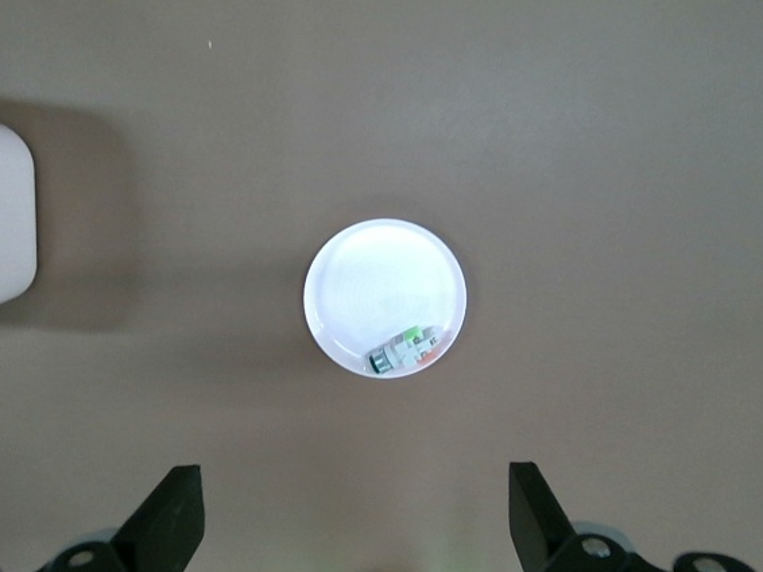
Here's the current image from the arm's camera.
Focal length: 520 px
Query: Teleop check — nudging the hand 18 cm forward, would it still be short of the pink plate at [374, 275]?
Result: Yep
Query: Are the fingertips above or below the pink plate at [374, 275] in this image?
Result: Below
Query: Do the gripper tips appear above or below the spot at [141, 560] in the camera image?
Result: Above
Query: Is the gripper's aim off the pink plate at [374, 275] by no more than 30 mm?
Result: Yep
